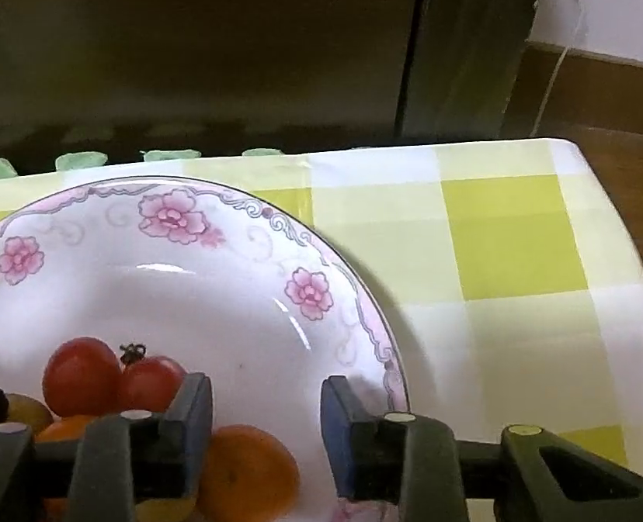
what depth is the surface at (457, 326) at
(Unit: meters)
Roughly 0.214 m.
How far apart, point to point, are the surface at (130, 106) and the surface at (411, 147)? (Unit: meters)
They're about 0.126 m apart.
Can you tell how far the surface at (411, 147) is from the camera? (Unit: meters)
Roughly 0.252 m.
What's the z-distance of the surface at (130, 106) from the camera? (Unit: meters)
It's 0.240 m away.
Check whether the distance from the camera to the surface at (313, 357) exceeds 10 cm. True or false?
true
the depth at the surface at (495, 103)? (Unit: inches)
The depth is 9.4 in.
